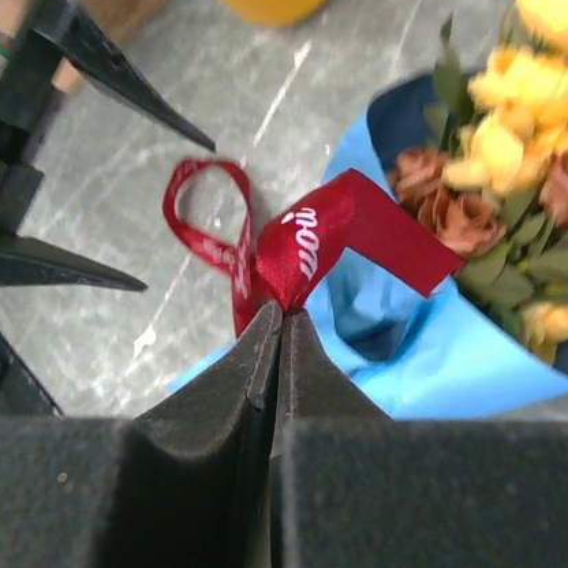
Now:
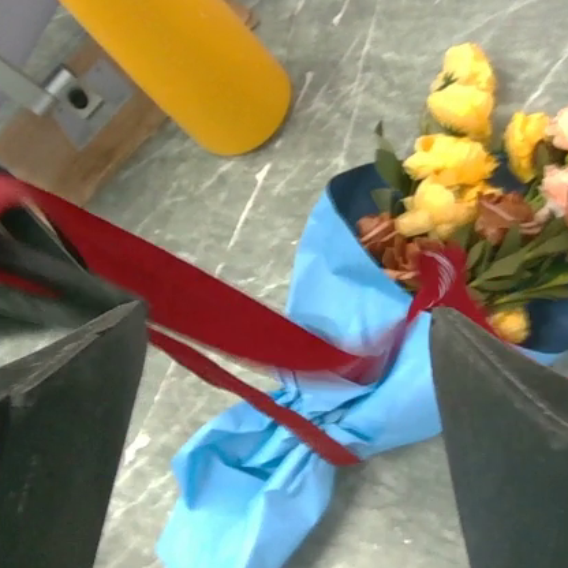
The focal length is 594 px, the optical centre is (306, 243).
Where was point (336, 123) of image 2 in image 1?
[398, 1]
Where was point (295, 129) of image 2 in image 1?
[347, 1]
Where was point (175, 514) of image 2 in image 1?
hidden
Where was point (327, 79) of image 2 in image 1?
out of view
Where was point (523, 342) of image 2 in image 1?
out of view
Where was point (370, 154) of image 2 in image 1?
[431, 58]
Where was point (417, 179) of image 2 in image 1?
[481, 111]
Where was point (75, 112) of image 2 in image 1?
out of view
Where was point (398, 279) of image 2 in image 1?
hidden
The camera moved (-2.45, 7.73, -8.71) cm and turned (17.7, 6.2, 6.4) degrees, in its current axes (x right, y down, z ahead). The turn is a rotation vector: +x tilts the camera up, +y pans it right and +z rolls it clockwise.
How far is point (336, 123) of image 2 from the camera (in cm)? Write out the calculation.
In image 1: (398, 1)
Lens distortion: small
With the camera's turn undone = (398, 1) rotated by (-17.7, -6.2, -6.4) degrees = (313, 193)
Disparity in y = 193 - 123 = 70 px
Pixels from centre = 193 - 243 = -50 px
Depth = (focal length * move down - pixels from centre * move ahead) / disparity = (594 * 7.73 - (-50) * (-8.71)) / 70 = (4591.62 - 435.5) / 70 = 4156.12 / 70 = 59.4 cm
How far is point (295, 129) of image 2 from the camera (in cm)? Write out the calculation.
In image 1: (347, 1)
Lens distortion: small
With the camera's turn undone = (347, 1) rotated by (-17.7, -6.2, -6.4) degrees = (266, 197)
Disparity in y = 197 - 129 = 68 px
Pixels from centre = 197 - 243 = -46 px
Depth = (focal length * move down - pixels from centre * move ahead) / disparity = (594 * 7.73 - (-46) * (-8.71)) / 68 = (4591.62 - 400.66) / 68 = 4190.96 / 68 = 61.6 cm
